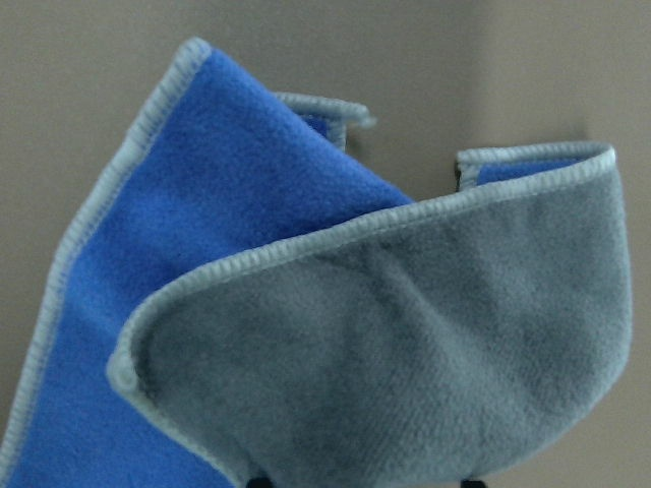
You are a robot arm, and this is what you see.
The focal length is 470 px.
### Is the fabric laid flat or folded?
The fabric is folded over.

### Please compute the straight-line distance between the towel at (337, 305) and the point at (579, 132). Measure in cm.
10.6

### The point at (579, 132) or the point at (407, 350): which one is farther away from the camera?
point at (579, 132)

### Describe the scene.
Soft blue and grey cloth lies folded over on a plain greyish-beige surface. Its edges have thick, pale stitching. Small dark tips, probably the gripper's, show at the bottom edge.

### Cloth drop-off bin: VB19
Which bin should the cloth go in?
The cloth should go in bin VB19.

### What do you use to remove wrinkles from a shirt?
An iron or a steamer.

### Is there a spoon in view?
No, there's no spoon.

